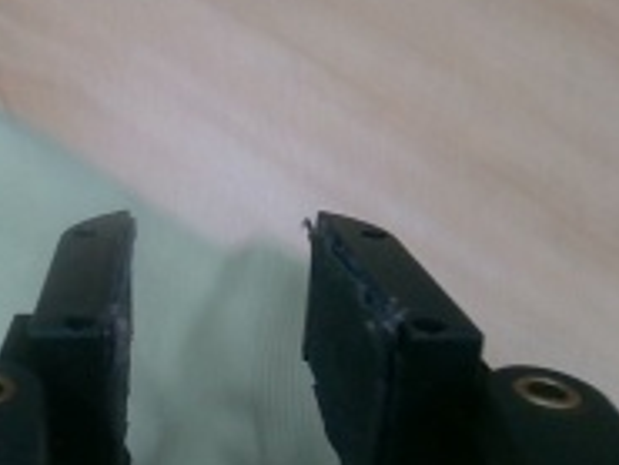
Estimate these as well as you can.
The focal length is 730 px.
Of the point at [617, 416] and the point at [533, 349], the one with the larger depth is the point at [533, 349].
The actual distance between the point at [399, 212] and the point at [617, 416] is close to 10.4 cm.
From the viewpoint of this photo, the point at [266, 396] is 14.2 cm away.
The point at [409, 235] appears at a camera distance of 17.2 cm.
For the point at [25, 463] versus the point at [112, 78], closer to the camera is the point at [25, 463].
